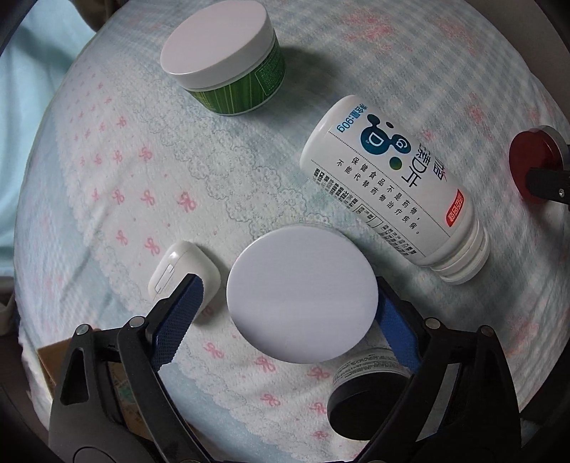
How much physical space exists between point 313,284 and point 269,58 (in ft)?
0.390

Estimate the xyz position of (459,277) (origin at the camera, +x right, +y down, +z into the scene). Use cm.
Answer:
(8.8, 3.0, 8.2)

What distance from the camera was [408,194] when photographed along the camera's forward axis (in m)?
0.075

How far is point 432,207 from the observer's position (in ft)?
0.240

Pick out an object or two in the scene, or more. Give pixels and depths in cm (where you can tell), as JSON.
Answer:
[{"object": "brown cardboard box", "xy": [53, 363]}, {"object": "flat white lid", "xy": [302, 296], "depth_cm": 8.6}, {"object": "white supplement bottle", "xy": [391, 185], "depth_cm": 7.7}, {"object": "small white earbud case", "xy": [184, 274]}, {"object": "small black-capped jar", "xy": [363, 388], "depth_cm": 8.2}]

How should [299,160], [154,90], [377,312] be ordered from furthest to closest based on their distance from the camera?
[154,90]
[299,160]
[377,312]

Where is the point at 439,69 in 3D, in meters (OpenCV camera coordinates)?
(0.115, -0.111, 0.104)

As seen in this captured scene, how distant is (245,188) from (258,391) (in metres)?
0.151

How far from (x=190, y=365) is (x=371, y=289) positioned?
0.157 metres

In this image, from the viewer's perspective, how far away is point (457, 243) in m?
0.073

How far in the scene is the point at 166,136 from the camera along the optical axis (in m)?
0.143

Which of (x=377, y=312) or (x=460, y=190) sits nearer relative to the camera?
(x=460, y=190)

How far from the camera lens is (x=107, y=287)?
154 millimetres

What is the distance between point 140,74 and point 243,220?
0.196 meters

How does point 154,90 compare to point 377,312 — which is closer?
point 377,312

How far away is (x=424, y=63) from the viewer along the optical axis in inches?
4.19

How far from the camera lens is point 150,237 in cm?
14.4

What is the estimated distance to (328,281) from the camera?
3.32 inches
